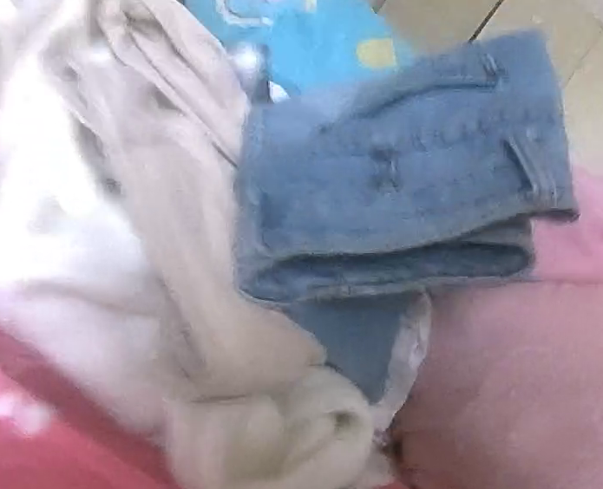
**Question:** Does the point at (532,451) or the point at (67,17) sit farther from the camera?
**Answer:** The point at (532,451) is farther.

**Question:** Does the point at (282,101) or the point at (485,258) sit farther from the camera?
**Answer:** The point at (282,101) is farther.

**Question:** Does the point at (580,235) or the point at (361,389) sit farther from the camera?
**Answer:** The point at (580,235) is farther.

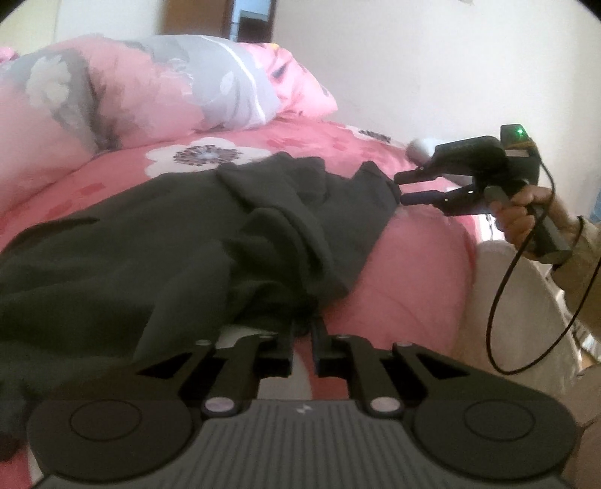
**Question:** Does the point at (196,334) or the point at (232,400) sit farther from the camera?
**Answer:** The point at (196,334) is farther.

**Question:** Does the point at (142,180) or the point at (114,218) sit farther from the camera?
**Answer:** The point at (142,180) is farther.

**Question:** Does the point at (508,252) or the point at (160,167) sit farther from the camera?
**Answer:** The point at (160,167) is farther.

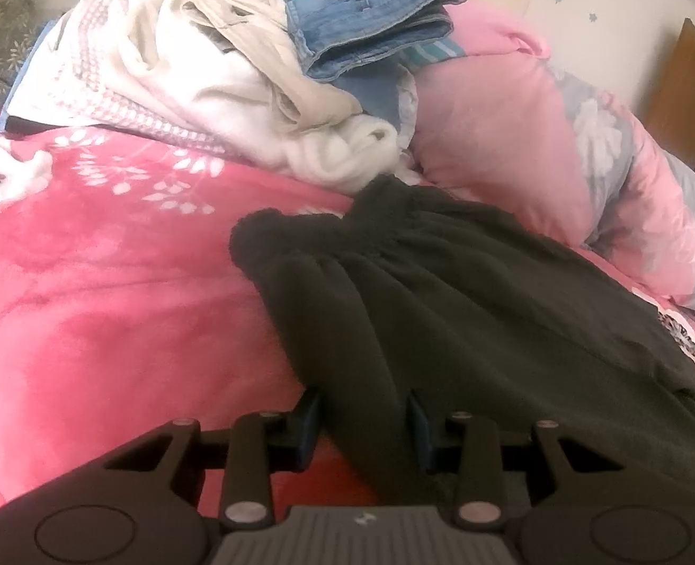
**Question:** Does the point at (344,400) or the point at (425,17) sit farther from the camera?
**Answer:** The point at (425,17) is farther.

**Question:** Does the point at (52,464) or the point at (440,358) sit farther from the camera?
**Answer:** The point at (440,358) is farther.

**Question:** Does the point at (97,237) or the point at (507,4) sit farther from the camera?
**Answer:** The point at (507,4) is farther.

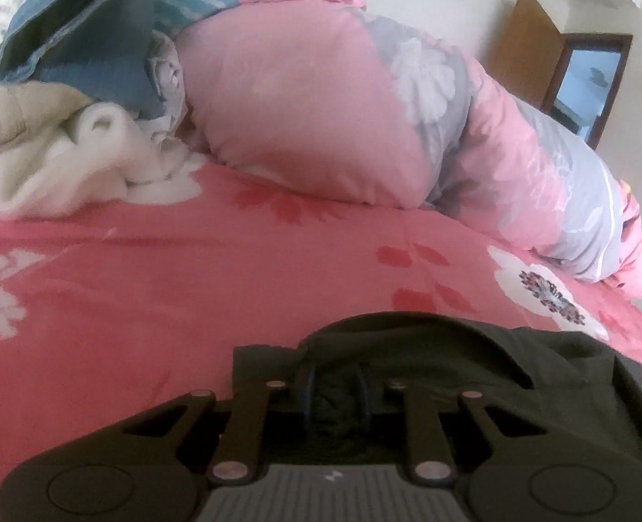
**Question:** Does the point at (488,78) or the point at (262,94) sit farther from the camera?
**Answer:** The point at (488,78) is farther.

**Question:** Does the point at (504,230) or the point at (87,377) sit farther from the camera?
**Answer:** The point at (504,230) is farther.

